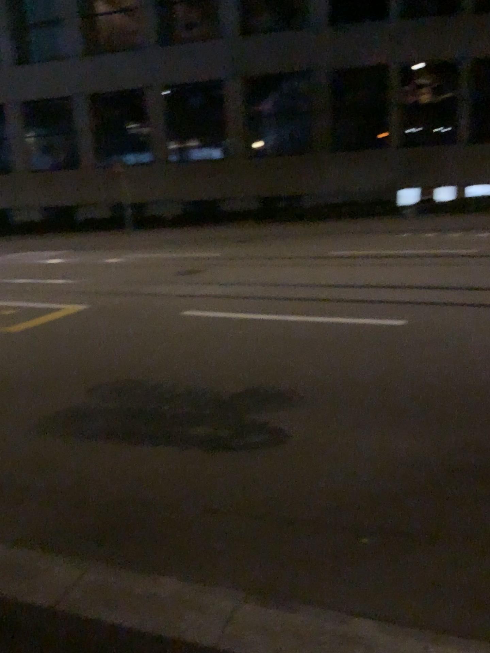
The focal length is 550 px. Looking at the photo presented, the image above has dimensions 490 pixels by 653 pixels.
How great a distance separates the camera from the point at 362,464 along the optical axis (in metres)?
3.31

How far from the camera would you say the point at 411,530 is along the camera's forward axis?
2.68m

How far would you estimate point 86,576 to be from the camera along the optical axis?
2.43 metres

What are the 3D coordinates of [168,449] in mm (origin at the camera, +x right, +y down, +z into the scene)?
(-509, 875, 3701)

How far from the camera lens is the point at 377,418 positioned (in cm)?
389

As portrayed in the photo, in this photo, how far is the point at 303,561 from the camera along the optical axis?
2.53 metres

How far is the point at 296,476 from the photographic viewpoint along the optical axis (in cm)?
324

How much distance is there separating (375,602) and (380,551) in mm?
342

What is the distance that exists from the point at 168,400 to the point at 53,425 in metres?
0.90

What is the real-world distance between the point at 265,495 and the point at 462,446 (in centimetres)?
128

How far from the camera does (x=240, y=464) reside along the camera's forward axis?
3.43 m

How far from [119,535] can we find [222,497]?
23.4 inches

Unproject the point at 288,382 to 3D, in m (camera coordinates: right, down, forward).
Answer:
(0.38, 0.54, 4.68)

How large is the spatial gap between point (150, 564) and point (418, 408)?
2280mm

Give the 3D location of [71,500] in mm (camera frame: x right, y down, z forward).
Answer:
(-998, 1046, 3174)

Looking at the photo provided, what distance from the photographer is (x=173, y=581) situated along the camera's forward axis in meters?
2.38

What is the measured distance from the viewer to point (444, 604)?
2211mm
